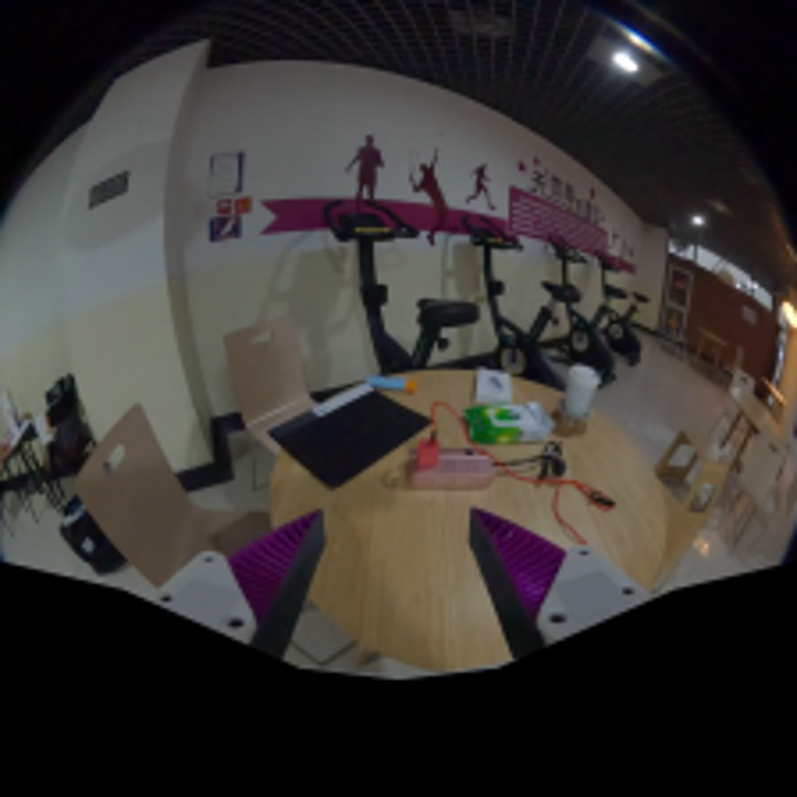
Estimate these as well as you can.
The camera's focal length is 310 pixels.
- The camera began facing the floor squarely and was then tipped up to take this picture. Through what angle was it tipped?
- 60 deg
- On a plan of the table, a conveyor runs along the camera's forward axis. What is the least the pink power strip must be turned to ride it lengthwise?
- 90 deg
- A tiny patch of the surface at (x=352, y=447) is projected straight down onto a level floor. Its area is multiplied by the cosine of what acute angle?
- 4 deg
